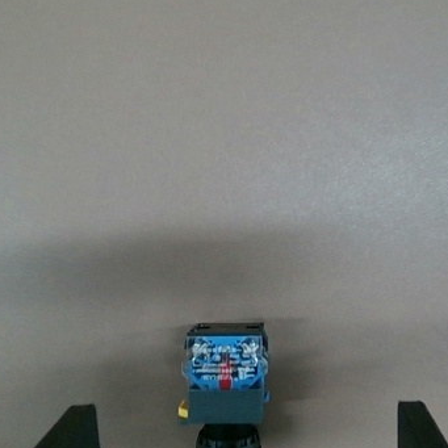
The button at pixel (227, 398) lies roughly 2.1 in from the fingertips.
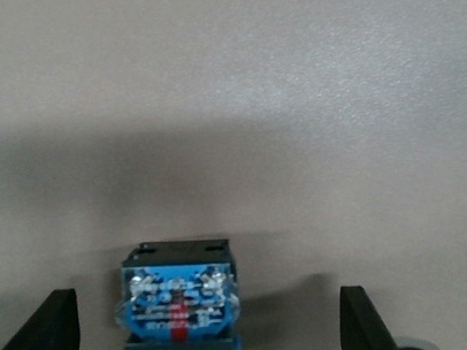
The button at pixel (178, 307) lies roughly 1.3 in from the fingertips.
